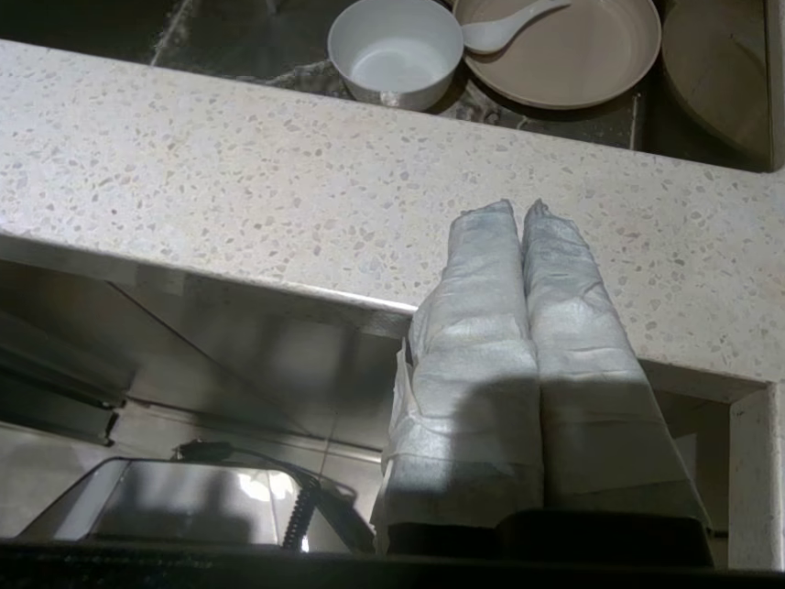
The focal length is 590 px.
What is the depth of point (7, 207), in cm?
26.0
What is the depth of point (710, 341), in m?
0.236
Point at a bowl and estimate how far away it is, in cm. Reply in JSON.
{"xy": [394, 49], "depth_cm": 57.1}
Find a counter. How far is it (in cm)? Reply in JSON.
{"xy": [236, 169], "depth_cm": 27.3}
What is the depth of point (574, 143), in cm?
27.9
